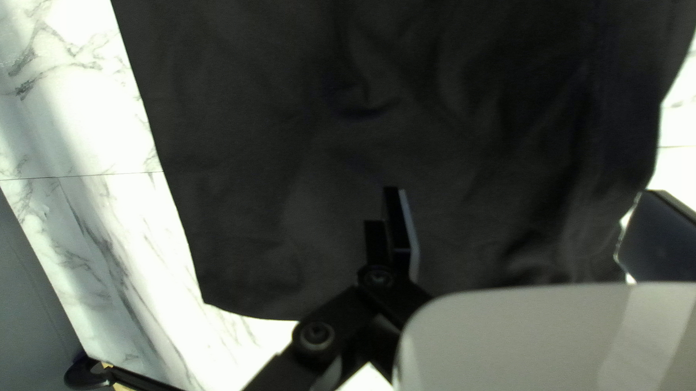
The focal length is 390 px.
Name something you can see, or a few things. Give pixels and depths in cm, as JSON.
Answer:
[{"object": "shirt", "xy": [449, 130], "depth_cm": 22.0}]

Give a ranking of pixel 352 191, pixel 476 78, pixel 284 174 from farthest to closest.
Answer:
pixel 284 174, pixel 352 191, pixel 476 78

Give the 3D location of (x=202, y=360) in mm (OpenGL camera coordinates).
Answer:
(-179, -189, -475)

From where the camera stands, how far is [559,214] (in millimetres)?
207

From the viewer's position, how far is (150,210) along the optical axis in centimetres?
40.1

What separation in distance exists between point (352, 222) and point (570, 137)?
0.139 m

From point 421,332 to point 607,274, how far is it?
0.188 metres

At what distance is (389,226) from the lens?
11.7 centimetres

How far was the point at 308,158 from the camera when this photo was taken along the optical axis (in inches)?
10.75

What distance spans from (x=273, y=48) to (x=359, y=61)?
0.212 ft

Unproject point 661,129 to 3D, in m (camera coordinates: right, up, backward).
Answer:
(0.144, 0.035, -0.182)

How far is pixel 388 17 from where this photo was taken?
0.705 ft

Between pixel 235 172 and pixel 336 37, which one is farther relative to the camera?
pixel 235 172

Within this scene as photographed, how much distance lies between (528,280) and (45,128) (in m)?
0.503

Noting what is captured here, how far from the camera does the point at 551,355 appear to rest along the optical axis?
6.5cm

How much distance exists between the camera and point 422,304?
9.0cm

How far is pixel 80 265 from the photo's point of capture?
52.6cm

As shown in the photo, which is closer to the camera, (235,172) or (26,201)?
(235,172)
